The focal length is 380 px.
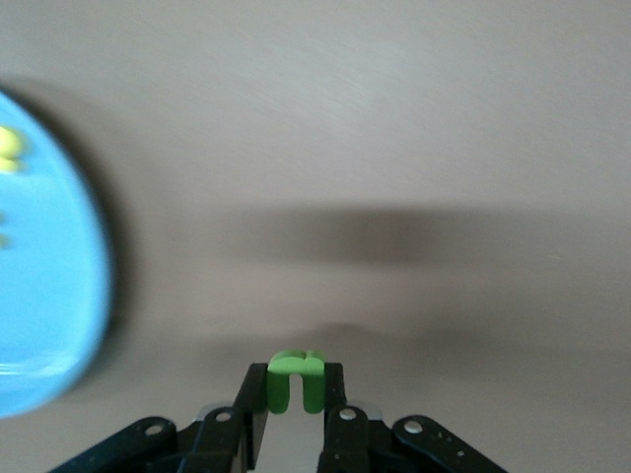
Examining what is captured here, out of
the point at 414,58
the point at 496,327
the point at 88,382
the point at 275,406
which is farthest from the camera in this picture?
the point at 88,382

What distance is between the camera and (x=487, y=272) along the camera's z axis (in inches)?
7.69

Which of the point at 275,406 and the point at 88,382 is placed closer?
the point at 275,406

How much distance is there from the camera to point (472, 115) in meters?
0.180

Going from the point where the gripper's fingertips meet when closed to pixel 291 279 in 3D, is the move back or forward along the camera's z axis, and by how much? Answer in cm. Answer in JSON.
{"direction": "forward", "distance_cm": 4.4}

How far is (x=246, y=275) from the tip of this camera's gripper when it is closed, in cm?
6.9

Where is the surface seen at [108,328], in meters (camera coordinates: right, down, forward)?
(-0.125, 0.052, 0.226)

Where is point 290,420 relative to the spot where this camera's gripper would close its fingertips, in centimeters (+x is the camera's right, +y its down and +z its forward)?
(-0.7, 4.5, 6.3)

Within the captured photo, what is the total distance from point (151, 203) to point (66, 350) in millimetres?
99

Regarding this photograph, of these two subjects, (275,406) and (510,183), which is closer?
(275,406)

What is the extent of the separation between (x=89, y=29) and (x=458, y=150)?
19.4 cm

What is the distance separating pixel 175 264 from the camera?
0.213 meters

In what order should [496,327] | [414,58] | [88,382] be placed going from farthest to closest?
[88,382] > [496,327] > [414,58]

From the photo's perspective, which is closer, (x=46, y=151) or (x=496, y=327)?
(x=46, y=151)

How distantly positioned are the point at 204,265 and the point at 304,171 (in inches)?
2.98

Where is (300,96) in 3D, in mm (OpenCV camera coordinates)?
(-9, -71, 187)

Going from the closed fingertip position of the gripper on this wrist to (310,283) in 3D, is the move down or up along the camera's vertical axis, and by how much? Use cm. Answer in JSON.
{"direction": "up", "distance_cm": 3.9}

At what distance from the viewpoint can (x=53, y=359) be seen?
0.722 ft

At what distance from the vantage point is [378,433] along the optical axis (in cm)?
11.6

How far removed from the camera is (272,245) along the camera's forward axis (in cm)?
20.5

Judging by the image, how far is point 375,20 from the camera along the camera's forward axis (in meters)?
0.176

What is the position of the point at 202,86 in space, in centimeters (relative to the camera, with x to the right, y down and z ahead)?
(-5.8, -7.8, 19.1)

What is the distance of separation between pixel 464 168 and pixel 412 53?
0.059 metres

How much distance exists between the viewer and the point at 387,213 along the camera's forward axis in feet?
0.639

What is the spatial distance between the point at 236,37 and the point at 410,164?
0.345 ft

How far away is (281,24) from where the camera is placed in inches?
7.13

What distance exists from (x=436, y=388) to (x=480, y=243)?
3.35 inches
